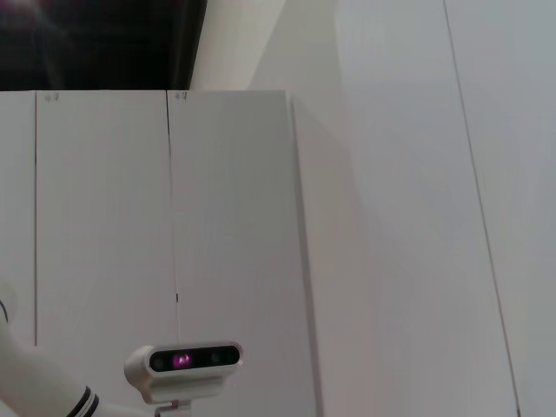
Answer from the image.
pixel [155, 325] z-depth ... 4.8ft
pixel [375, 63] range from camera ... 3.4ft
more distant of pixel [536, 382] / pixel [253, 396] ... pixel [253, 396]
